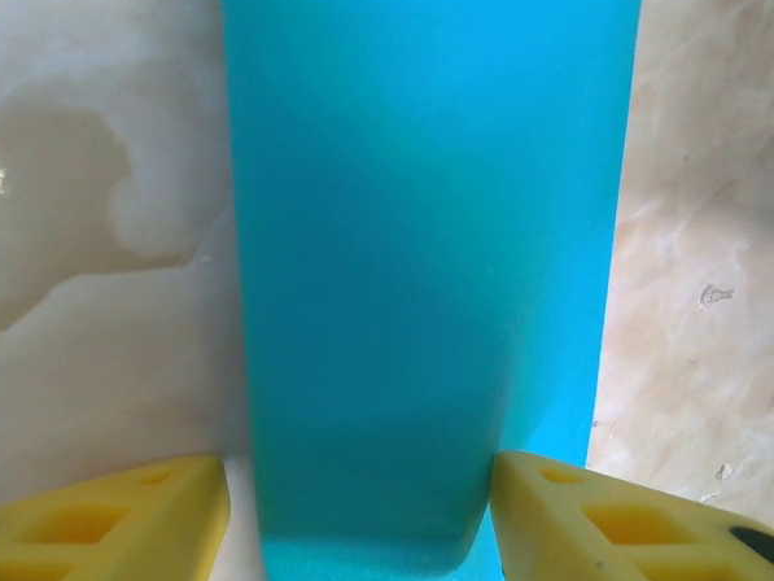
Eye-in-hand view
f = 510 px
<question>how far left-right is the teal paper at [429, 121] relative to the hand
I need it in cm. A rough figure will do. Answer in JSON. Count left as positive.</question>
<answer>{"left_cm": -1}</answer>
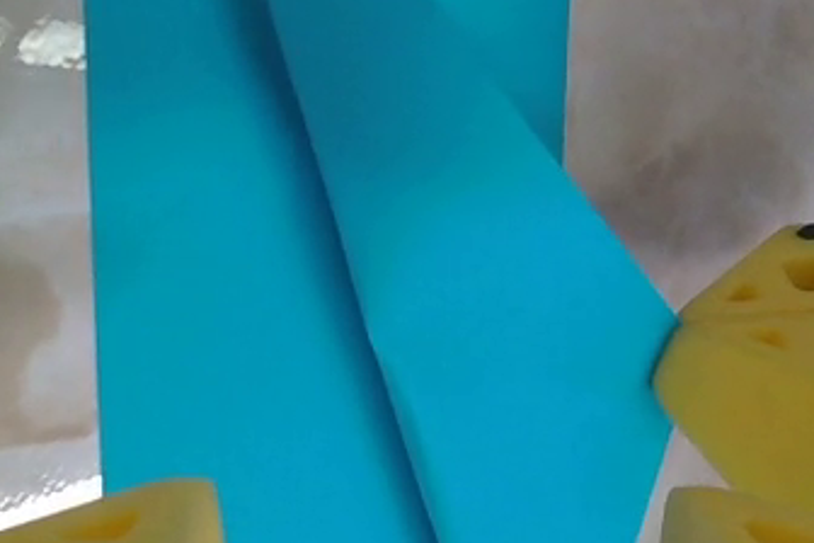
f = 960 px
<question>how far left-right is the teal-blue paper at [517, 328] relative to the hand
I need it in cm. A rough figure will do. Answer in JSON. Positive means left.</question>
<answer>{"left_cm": -1}</answer>
